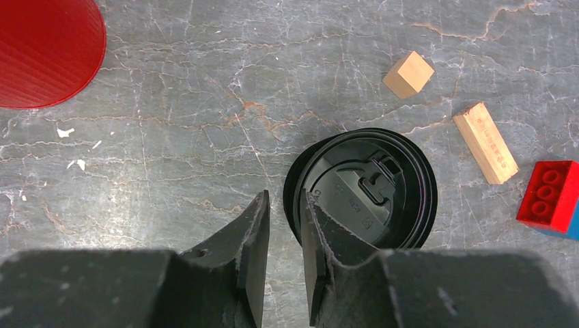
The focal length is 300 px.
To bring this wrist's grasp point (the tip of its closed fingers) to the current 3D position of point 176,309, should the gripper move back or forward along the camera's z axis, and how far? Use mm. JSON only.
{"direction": "back", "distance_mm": 114}

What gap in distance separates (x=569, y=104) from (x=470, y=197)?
154 mm

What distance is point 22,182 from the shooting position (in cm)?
20.3

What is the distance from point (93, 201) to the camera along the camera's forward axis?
21.2cm

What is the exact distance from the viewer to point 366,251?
7.7 centimetres

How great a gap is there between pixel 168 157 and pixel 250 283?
0.174 meters

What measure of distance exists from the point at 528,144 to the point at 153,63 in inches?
13.93

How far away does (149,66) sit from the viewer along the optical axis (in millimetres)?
221

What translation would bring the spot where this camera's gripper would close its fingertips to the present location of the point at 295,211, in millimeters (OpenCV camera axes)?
(6, 13, 39)

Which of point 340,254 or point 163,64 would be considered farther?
point 163,64

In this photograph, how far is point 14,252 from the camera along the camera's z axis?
0.661 ft

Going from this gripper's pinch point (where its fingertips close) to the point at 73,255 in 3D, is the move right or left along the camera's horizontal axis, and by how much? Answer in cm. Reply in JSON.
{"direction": "left", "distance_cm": 2.3}

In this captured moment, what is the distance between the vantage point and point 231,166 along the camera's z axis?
0.232m

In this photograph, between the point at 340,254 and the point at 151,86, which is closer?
the point at 340,254

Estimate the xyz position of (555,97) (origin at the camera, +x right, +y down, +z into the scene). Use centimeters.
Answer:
(27.4, -6.9, 30.0)

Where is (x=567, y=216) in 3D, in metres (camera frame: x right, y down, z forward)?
(0.247, 0.045, 0.259)

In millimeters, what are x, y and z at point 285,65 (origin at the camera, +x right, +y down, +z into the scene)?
(-2, -81, 243)

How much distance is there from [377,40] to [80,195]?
26.8 cm

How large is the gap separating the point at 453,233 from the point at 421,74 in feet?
0.486

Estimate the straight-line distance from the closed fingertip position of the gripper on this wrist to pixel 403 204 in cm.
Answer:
9.2

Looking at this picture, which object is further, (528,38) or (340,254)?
(528,38)

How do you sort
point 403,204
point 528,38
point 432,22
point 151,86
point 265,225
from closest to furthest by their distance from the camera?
point 265,225 < point 403,204 < point 151,86 < point 432,22 < point 528,38

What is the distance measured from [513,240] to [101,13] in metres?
0.409

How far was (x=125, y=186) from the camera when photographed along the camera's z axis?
0.216 m

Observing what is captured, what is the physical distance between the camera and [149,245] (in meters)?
0.219

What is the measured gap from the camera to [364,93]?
0.840 ft

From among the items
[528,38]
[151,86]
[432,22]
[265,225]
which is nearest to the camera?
[265,225]
